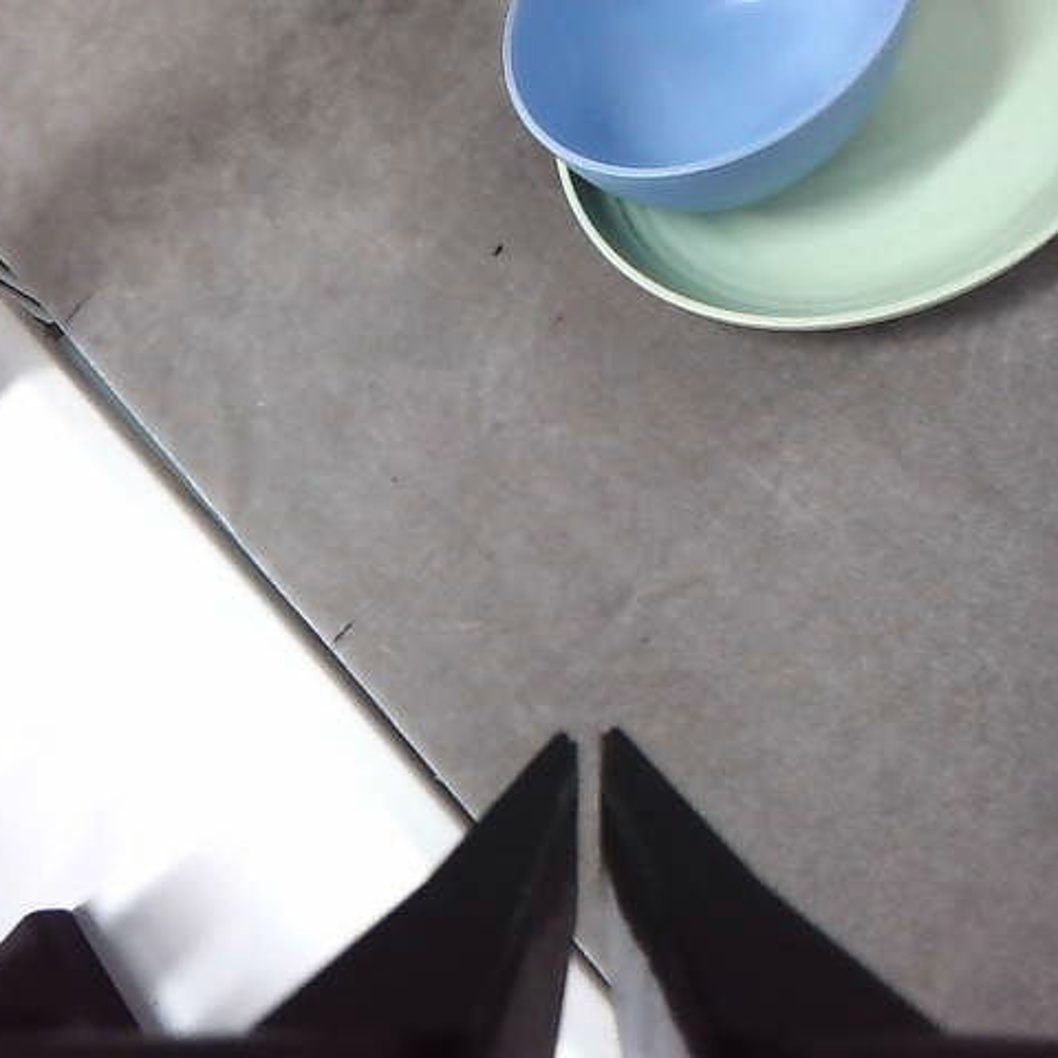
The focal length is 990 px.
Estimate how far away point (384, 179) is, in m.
0.420
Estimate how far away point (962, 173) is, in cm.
31.9
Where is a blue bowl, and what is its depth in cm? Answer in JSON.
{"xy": [704, 93], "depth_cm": 36.5}
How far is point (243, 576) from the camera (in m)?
0.384
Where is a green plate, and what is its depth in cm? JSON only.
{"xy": [966, 186], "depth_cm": 31.5}
